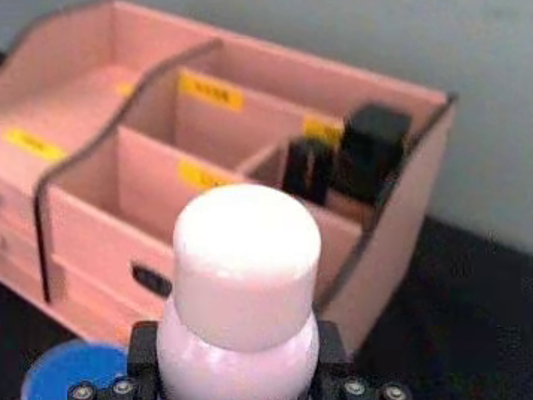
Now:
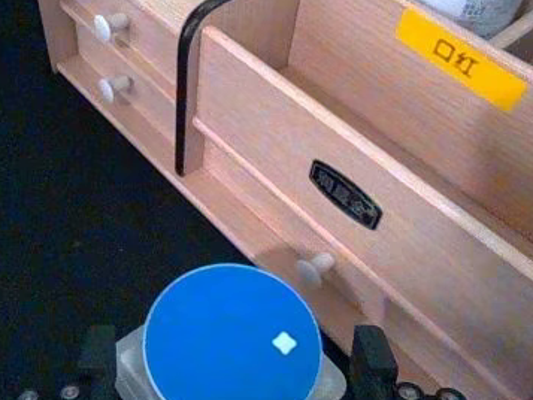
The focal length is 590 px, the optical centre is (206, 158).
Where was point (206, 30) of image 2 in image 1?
[53, 191]
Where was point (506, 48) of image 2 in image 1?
[244, 173]
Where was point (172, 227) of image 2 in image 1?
[46, 342]
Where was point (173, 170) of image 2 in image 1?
[43, 300]
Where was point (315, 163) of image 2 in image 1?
[134, 266]
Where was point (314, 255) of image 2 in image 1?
hidden
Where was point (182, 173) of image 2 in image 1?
[50, 301]
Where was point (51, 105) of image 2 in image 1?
out of view
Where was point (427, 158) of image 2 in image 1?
hidden
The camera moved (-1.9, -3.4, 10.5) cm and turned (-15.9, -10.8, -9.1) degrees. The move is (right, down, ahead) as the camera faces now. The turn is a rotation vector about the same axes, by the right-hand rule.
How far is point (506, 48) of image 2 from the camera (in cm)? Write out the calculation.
In image 1: (244, 173)
Lens distortion: small
Without the rotation = (244, 173) rotated by (15.9, 10.8, 9.1) degrees = (372, 20)
Disparity in x = 372 - 506 = -134 px
Pixels from centre = 372 - 206 = 166 px
Depth = (focal length × move right - pixels from centre × move ahead) / disparity = (590 × (-1.9) - 166 × 10.5) / (-134) = (-1121 - 1743) / (-134) = -2864 / (-134) = 21.4 cm
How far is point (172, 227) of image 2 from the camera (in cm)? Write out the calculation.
In image 1: (46, 342)
Lens distortion: small
Without the rotation = (46, 342) rotated by (15.9, 10.8, 9.1) degrees = (153, 153)
Disparity in y = 153 - 227 = -74 px
Pixels from centre = 153 - 158 = -5 px
Depth = (focal length × move down - pixels from centre × move ahead) / disparity = (590 × (-3.4) - (-5) × 10.5) / (-74) = (-2006 - (-52.5)) / (-74) = -1953.5 / (-74) = 26.4 cm
